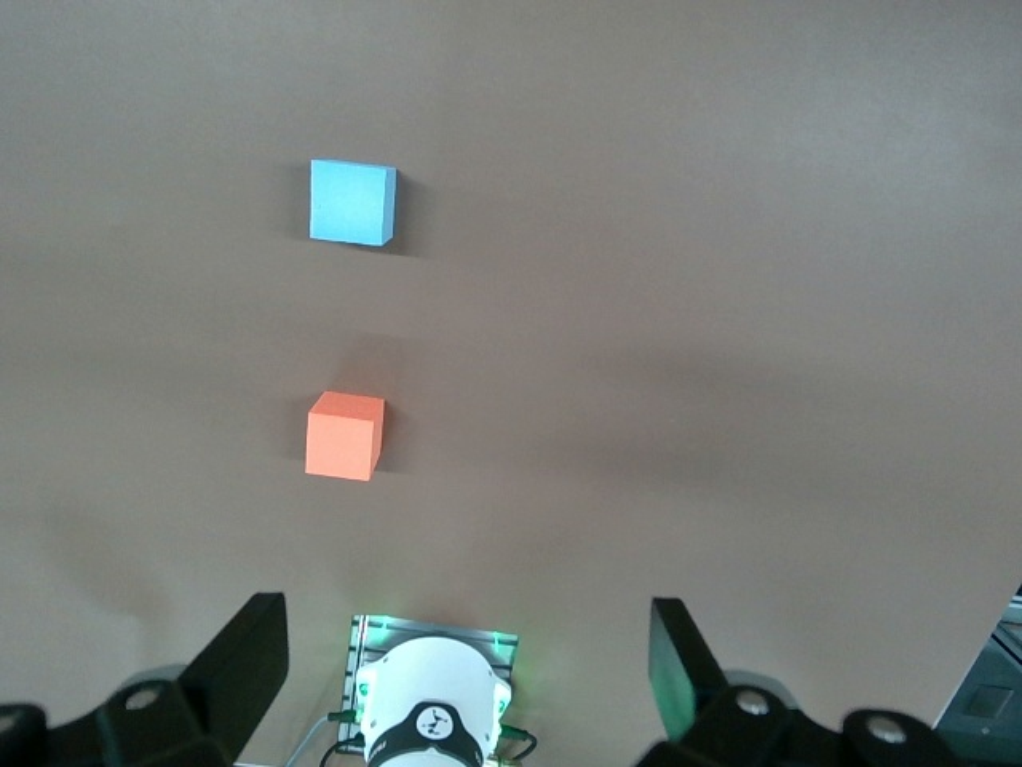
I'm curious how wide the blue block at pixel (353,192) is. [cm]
6.6 cm
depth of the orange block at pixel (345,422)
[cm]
56.7 cm
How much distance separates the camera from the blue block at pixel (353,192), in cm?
49.5 cm
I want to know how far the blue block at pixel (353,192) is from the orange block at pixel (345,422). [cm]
20.4 cm
